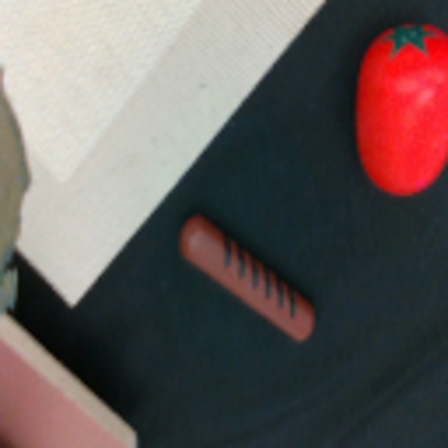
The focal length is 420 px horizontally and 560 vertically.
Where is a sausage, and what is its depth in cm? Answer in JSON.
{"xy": [250, 278], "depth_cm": 29.0}
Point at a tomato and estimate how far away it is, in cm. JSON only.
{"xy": [404, 110], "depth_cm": 24.8}
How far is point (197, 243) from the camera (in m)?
0.275
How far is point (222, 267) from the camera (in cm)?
28.1
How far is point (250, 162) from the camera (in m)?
0.279
